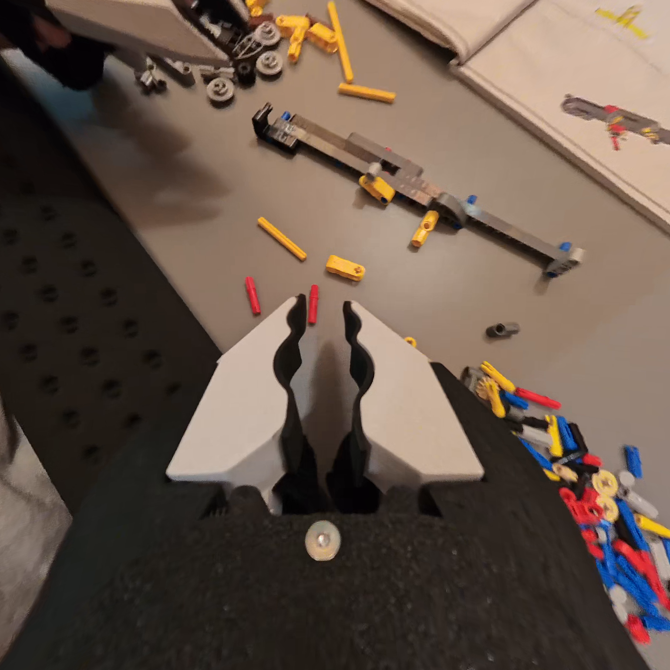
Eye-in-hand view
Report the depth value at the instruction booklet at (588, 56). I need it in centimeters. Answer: 21.7 centimeters
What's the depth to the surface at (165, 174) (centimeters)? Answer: 19.5 centimeters
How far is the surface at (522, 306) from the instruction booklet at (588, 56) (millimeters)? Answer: 196 millimeters
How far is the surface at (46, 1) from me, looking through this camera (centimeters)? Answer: 10.7 centimeters
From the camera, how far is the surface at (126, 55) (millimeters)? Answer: 144 millimeters
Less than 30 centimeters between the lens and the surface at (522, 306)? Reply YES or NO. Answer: YES
